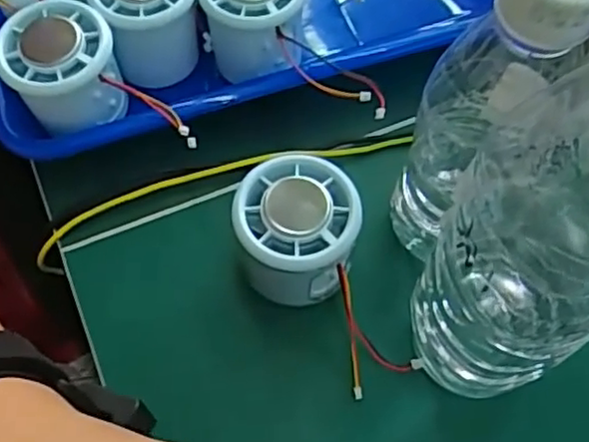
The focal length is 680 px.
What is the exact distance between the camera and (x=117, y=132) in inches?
14.00

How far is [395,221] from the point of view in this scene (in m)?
0.352

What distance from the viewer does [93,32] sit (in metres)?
0.337

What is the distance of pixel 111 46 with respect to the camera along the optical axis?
0.343 meters

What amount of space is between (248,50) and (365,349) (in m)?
0.172

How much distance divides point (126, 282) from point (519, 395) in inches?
8.05

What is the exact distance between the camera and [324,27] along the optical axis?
419 mm

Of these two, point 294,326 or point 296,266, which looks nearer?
point 296,266

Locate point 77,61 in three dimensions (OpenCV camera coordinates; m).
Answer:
(-0.106, -0.078, 0.331)

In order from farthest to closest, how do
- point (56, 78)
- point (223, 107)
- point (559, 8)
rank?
point (223, 107)
point (56, 78)
point (559, 8)

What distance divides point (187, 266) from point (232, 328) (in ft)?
0.134

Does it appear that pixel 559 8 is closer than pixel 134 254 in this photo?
Yes

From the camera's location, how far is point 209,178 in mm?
368

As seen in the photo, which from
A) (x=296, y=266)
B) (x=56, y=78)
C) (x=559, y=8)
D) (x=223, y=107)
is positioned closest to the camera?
(x=559, y=8)

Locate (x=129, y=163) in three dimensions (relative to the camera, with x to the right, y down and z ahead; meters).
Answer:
(-0.089, -0.031, 0.367)

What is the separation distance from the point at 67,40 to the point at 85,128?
1.79 inches

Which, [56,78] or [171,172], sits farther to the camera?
[171,172]

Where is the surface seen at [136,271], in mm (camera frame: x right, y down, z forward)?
(-84, 27, 361)

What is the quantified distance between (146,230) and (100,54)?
93mm

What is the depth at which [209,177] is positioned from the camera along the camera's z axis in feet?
1.207

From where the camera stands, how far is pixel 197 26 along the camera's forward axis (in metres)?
0.371

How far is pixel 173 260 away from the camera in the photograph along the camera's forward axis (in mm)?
363

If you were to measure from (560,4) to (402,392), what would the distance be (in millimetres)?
189
